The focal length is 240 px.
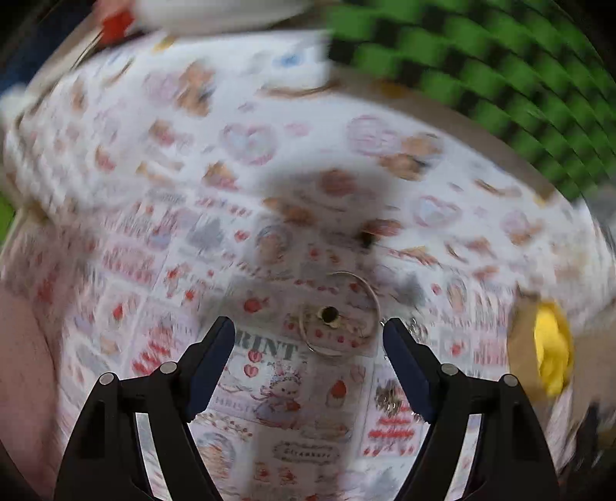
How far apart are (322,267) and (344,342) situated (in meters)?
0.059

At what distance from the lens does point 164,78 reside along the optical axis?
91mm

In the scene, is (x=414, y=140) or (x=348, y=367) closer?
(x=414, y=140)

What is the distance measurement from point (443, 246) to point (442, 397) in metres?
0.153

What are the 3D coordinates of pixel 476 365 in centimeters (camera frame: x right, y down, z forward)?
(15.5, 9.9, 15.8)

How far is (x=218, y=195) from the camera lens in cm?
18.4

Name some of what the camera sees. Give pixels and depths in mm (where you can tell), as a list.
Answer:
- small dark-centred ring (328, 314)
- printed cloth (269, 162): 141 mm

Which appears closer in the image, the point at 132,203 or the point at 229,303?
the point at 229,303

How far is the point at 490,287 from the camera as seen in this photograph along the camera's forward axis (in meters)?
0.198

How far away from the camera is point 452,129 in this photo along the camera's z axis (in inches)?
3.59

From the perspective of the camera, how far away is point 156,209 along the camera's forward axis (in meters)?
0.185

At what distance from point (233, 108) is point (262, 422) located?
187mm

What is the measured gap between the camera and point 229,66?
8.7cm

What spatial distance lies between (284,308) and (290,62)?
0.484 feet

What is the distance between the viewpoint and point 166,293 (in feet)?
0.494

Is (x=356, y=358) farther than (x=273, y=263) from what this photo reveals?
No

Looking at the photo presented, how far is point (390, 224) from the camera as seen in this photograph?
171mm

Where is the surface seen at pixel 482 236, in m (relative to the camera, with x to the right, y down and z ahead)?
(0.141, -0.017, 0.151)
